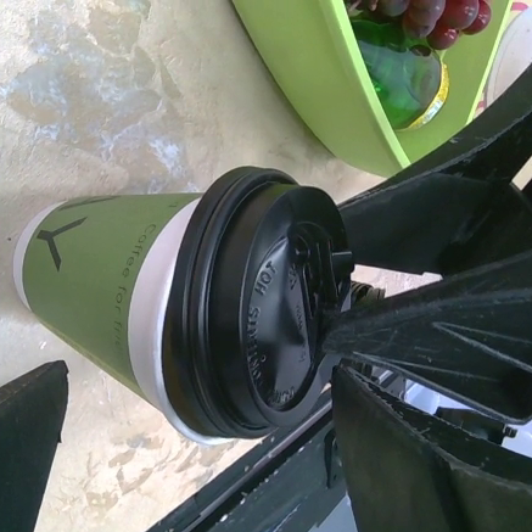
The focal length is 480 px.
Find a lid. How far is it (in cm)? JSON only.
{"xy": [262, 268], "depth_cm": 12.9}
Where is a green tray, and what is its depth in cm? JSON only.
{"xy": [303, 37], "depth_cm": 24.4}
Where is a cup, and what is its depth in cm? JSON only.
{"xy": [197, 297], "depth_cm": 12.4}
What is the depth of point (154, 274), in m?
0.13
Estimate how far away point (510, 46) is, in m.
0.45
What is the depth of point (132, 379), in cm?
14.1
